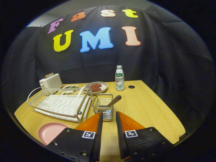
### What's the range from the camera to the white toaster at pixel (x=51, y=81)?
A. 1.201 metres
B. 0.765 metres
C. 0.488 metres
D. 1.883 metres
C

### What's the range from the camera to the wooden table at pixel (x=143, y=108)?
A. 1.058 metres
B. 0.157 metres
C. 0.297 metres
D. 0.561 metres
C

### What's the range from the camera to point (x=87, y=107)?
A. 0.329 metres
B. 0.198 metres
A

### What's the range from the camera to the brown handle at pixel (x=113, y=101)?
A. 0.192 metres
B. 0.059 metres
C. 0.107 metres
A

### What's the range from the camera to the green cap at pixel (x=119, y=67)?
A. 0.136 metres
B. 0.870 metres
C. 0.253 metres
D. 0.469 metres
D

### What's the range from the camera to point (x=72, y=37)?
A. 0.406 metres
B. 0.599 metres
B

